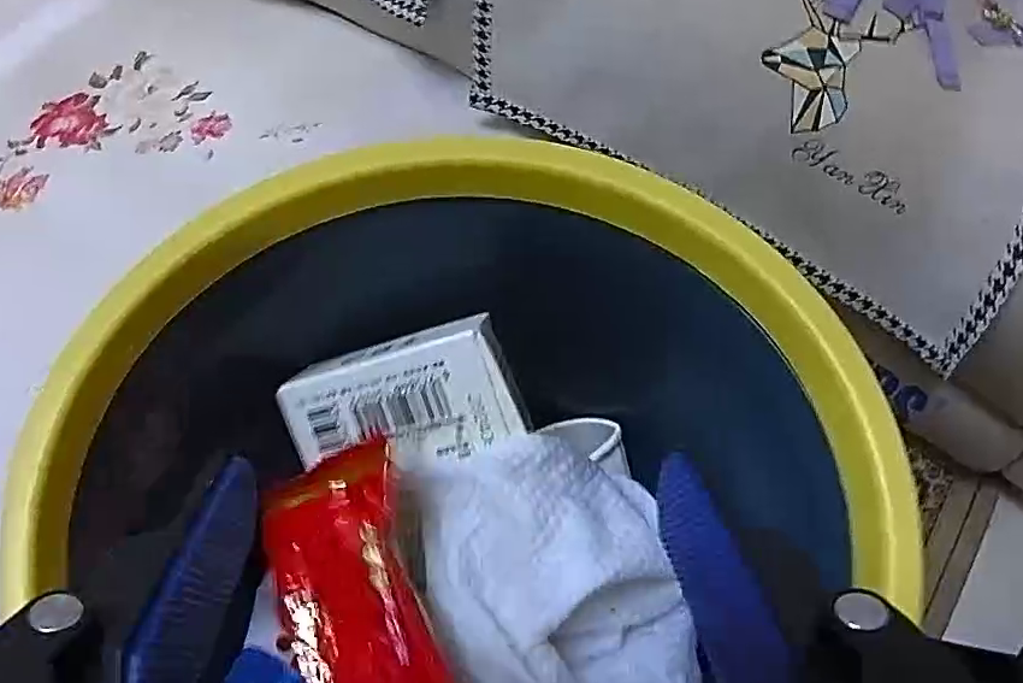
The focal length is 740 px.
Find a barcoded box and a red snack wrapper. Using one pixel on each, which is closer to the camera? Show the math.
Barcoded box: at (407, 393), depth ≈ 22.6 cm
Red snack wrapper: at (371, 622), depth ≈ 19.4 cm
Comparison: 19.4 < 22.6
Closer: red snack wrapper
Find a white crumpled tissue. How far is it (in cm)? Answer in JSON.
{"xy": [551, 598], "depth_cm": 19.4}
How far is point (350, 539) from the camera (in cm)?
20.5
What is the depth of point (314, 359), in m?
0.239
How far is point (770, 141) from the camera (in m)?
0.594
